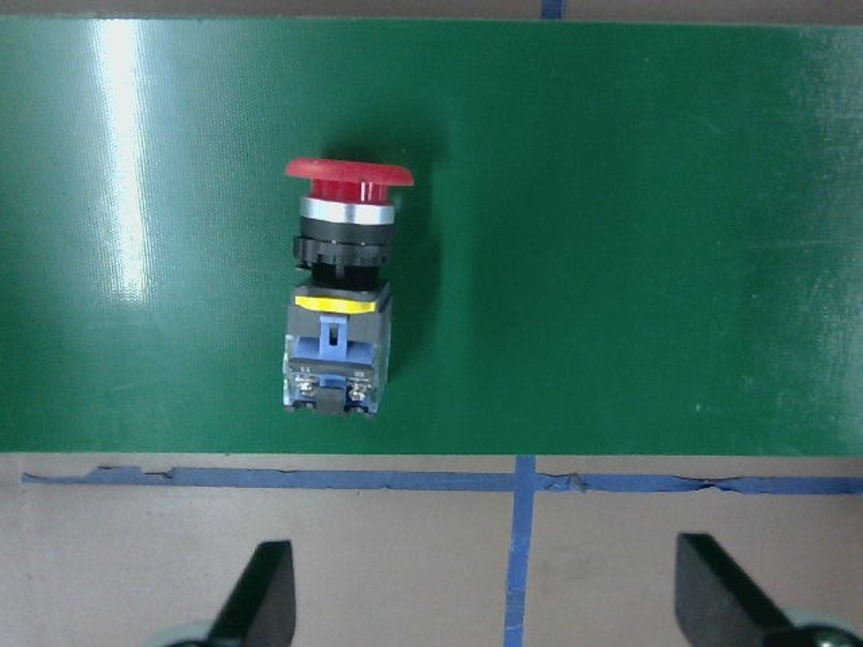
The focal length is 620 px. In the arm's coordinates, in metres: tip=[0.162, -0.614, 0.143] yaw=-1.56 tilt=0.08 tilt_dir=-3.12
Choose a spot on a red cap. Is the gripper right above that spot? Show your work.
Red cap: at (340, 181)
Spot straight below the gripper: (467, 449)
Gap right in the image ≈ -0.038 m
Gap up in the image ≈ 0.095 m
Image right, in the arm's axes = (cos(yaw), sin(yaw)) = (cos(-1.56), sin(-1.56)) = (0.011, -1.000)
Image up, in the arm's axes = (-sin(yaw), cos(yaw)) = (1.000, 0.011)
Move = gap right × image right + gap up × image up = -0.038 × (0.011, -1.000) + 0.095 × (1.000, 0.011) = (0.095, 0.039) m
Target = tip + move = (0.162, -0.614) + (0.095, 0.039) = (0.257, -0.575) m
Distance to move = √(0.095² + 0.039²) = 0.103 m
Lined up (within 0.02 m)? 0.103 ≥ 0.02, so no
